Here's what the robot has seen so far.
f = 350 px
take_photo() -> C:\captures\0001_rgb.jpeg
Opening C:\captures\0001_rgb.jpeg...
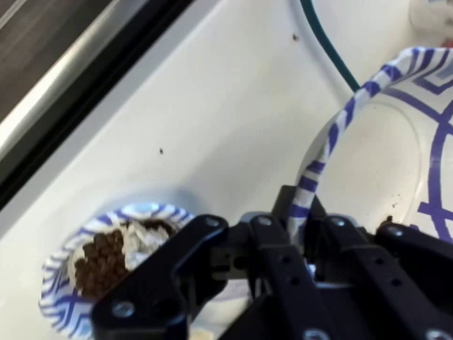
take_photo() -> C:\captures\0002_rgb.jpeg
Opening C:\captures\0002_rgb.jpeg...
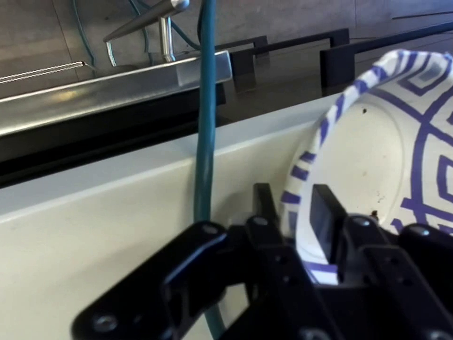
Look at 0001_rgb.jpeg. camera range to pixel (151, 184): 30.8 centimeters
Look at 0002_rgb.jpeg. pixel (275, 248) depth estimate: 10.4 centimeters
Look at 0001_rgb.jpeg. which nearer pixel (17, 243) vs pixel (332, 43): pixel (17, 243)
